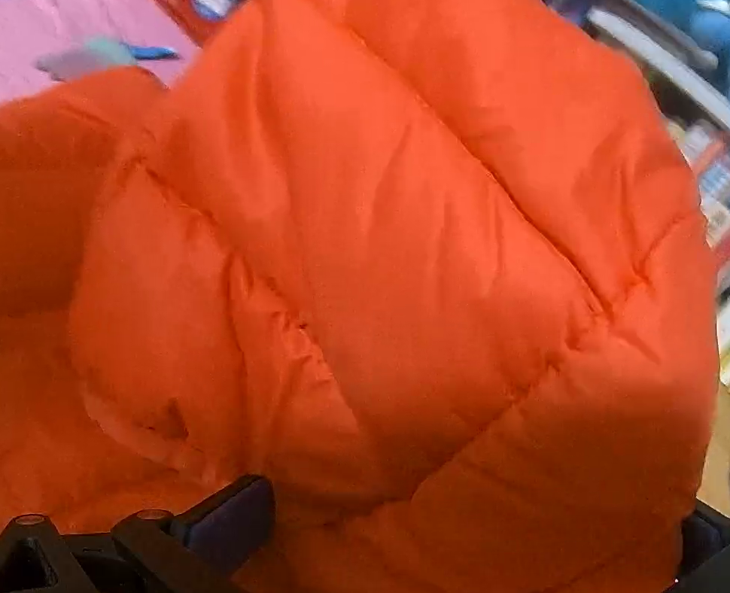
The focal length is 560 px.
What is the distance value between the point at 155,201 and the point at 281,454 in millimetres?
65

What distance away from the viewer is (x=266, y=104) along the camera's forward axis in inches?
4.46

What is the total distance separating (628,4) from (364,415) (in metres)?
0.368

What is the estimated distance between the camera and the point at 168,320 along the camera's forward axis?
0.125 metres

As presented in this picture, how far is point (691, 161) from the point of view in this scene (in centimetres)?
32.7

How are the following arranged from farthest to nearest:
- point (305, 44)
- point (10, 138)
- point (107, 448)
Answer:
point (10, 138) > point (107, 448) > point (305, 44)

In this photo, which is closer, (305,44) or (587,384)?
(587,384)

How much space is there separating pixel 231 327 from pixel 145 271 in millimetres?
28

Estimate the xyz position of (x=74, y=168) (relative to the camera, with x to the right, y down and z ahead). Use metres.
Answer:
(-0.113, -0.050, 0.192)

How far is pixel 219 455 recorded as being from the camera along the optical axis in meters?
0.123

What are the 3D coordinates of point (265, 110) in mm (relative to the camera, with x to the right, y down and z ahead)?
(-22, -39, 114)

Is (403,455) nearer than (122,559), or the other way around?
(122,559)

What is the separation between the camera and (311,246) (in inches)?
4.29

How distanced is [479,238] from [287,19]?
0.211 ft

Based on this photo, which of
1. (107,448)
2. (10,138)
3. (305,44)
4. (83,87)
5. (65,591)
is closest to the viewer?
(65,591)

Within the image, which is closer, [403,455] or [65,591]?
[65,591]

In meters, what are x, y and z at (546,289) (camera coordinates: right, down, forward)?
(0.029, -0.001, 0.087)

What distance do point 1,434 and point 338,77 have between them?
0.122m

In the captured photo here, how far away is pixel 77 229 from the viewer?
6.98 inches

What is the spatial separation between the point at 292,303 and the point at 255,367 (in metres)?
0.016

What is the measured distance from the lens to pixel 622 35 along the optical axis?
33.2 centimetres

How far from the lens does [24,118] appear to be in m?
0.184

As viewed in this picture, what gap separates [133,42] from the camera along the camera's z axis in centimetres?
43.7
